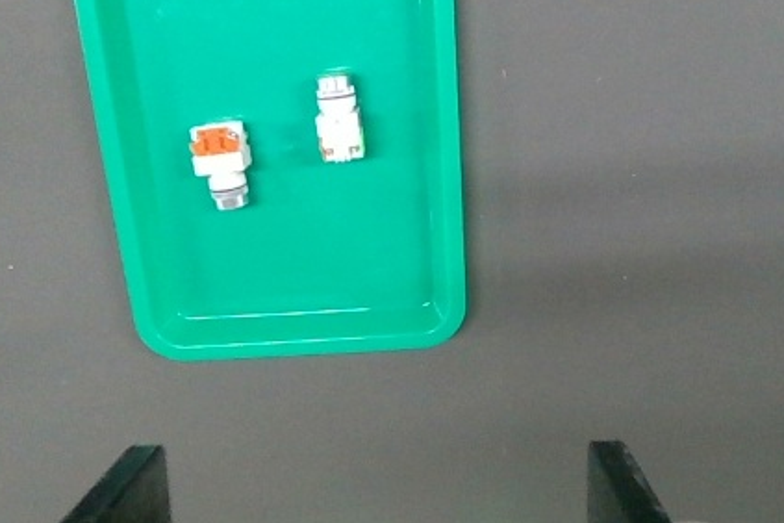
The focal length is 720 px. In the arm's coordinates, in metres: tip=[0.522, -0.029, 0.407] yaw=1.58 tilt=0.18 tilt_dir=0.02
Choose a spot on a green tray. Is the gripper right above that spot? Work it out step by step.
Green tray: pixel (217, 17)
Going straight down, the gripper lands at: (410, 162)
Error right in the picture ≈ -0.139 m
Error up in the picture ≈ 0.112 m
Picture right, in the arm's axes = (cos(yaw), sin(yaw)) = (cos(1.58), sin(1.58)) = (-0.009, 1.000)
Picture up, in the arm's axes = (-sin(yaw), cos(yaw)) = (-1.000, -0.009)
Move = error right * picture right + error up * picture up = -0.139 * (-0.009, 1.000) + 0.112 * (-1.000, -0.009) = (-0.111, -0.140) m
Goal = tip + move = (0.522, -0.029) + (-0.111, -0.140) = (0.411, -0.169) m
Length of the move = sqrt((-0.111)^2 + (-0.140)^2) = 0.179 m
Lined up (within 0.02 m)? 0.179 >= 0.02, so no
